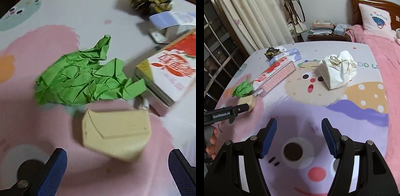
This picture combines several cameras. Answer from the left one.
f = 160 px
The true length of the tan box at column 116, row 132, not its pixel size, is 6 cm.
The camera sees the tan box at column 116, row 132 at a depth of 13 cm.
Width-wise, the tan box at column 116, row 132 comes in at 4 cm.
